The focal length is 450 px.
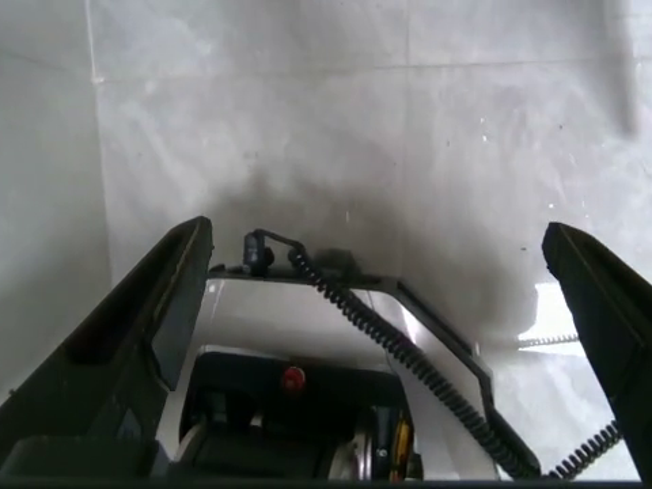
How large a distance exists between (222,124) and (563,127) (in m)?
0.540

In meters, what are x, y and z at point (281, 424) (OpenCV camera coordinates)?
(-0.055, 0.228, 0.564)

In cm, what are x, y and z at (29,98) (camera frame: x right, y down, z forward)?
(-45.6, -22.5, 70.1)

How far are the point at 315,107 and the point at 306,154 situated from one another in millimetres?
75

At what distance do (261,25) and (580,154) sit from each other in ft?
1.743

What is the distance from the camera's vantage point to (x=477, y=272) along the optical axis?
2.305 ft

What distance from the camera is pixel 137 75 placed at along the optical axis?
2.566 ft

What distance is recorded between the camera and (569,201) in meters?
0.644

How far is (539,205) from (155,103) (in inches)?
26.06

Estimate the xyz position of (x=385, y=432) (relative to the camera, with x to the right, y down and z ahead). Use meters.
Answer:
(0.073, 0.231, 0.539)

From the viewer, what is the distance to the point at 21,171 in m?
0.701

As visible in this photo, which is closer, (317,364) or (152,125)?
(317,364)

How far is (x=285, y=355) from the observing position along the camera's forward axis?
0.545 meters

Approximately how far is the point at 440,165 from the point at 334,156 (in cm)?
17.0

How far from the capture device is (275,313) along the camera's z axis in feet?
1.730

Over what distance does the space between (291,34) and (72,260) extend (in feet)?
1.788

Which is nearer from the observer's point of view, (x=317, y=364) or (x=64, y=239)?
(x=317, y=364)

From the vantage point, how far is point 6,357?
2.315 feet

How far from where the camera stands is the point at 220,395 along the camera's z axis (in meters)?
0.575

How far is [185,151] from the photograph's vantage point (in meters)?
0.789
